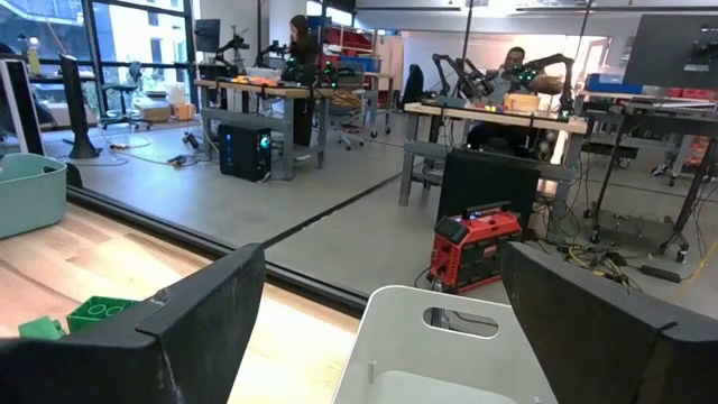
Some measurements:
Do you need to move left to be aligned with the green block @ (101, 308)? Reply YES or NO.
YES
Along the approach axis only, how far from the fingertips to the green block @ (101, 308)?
0.176 m
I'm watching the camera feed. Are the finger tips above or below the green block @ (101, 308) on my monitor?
above
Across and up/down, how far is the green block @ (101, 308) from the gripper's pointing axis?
0.243 m to the left, then 0.152 m down
